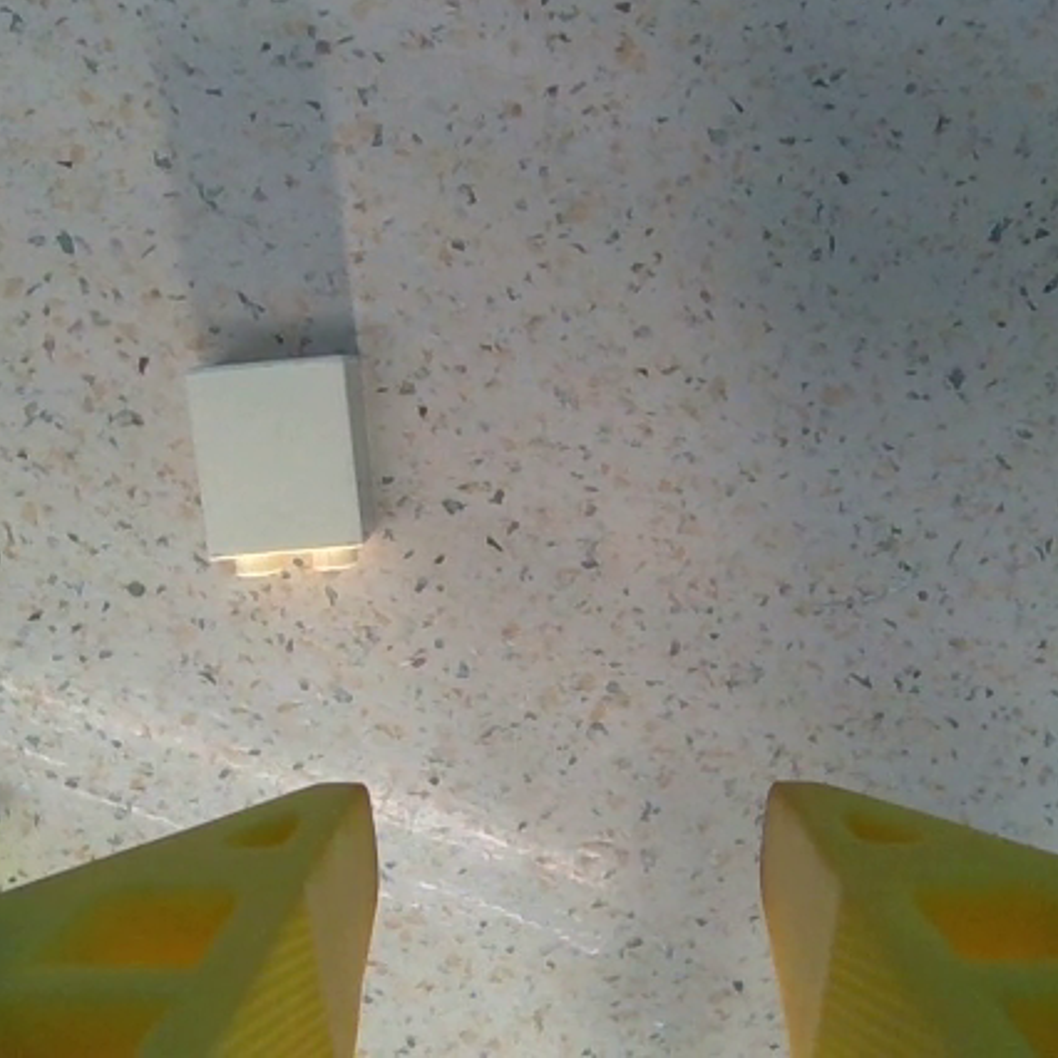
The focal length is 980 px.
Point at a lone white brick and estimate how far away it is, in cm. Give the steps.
Location: (279, 463)
Opposite edges: (269, 362), (293, 561)
Apparent size = sqrt((293 - 269)**2 + (561 - 362)**2) = 200 px
Real size ~ 4.0 cm
Distance = focal length * real size / apparent size = 980 * 4.0 / 200 = 19.6 cm
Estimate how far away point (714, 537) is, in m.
0.209
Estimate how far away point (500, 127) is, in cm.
20.0
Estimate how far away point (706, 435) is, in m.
0.207
